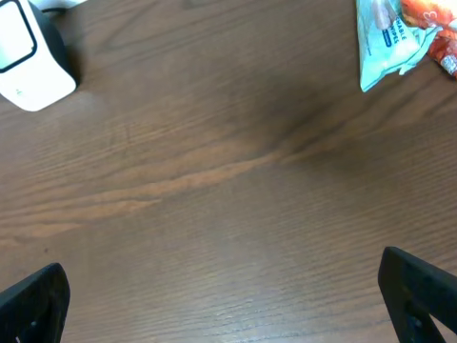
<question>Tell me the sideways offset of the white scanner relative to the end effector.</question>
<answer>Looks like 23.9 cm left.</answer>
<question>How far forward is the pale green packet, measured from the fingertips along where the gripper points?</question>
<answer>Looks like 24.3 cm.</answer>
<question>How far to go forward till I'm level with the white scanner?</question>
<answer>Approx. 33.1 cm.</answer>
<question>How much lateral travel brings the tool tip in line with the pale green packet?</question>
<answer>Around 16.9 cm right.</answer>
